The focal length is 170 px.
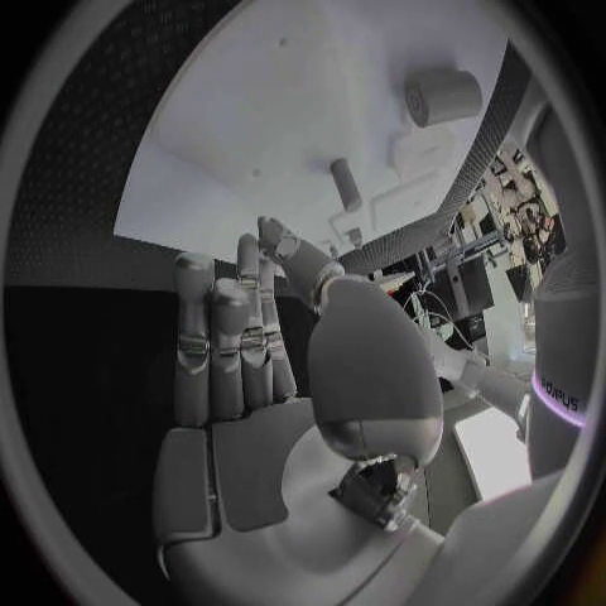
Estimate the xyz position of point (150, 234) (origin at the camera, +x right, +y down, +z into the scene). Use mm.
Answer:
(-160, -59, 136)

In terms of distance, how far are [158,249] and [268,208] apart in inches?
5.73

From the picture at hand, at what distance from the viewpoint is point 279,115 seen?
81 millimetres

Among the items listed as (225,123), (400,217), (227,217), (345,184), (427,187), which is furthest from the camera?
(400,217)

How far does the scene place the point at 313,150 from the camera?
113 mm

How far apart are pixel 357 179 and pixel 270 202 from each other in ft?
0.34

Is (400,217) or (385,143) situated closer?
(385,143)

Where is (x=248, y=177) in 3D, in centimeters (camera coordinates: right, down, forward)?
(-4.0, -8.0, 11.8)

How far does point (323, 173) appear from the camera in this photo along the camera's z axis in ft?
0.45

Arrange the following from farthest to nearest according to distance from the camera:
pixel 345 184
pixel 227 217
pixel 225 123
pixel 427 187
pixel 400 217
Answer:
1. pixel 400 217
2. pixel 427 187
3. pixel 227 217
4. pixel 345 184
5. pixel 225 123

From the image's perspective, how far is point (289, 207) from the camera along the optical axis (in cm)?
17.4

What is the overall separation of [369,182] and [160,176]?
0.22 m

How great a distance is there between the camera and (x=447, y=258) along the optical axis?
944mm

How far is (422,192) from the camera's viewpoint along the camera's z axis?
0.21 meters

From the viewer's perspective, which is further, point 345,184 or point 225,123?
point 345,184

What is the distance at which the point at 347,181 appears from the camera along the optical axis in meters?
0.12

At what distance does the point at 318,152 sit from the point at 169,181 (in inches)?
4.84

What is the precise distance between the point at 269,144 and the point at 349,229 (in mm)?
203

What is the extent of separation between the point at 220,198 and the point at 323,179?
9.9cm

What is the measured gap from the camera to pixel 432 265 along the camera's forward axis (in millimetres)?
1046

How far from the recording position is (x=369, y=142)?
124 mm

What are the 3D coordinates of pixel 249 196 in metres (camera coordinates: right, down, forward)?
(-0.045, -0.077, 0.139)
